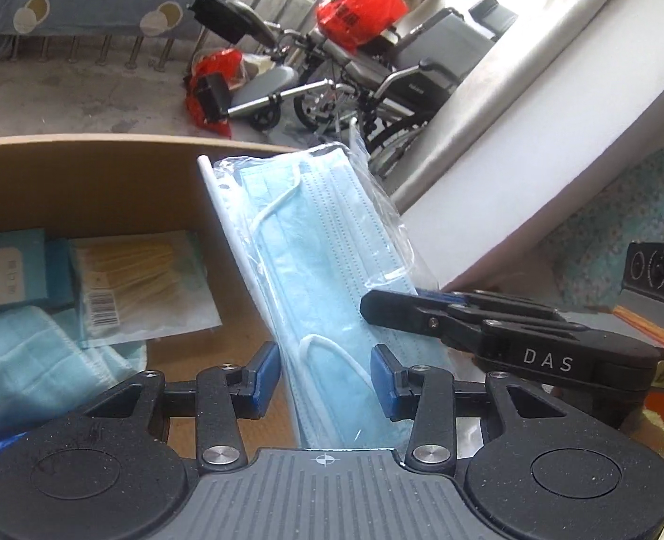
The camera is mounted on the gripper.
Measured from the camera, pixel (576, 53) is 64.2 cm away.
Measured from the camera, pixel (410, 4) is 147.6 cm away.
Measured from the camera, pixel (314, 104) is 99.5 cm away.
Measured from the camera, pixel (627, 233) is 99.3 cm away.
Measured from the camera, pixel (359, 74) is 98.2 cm away.
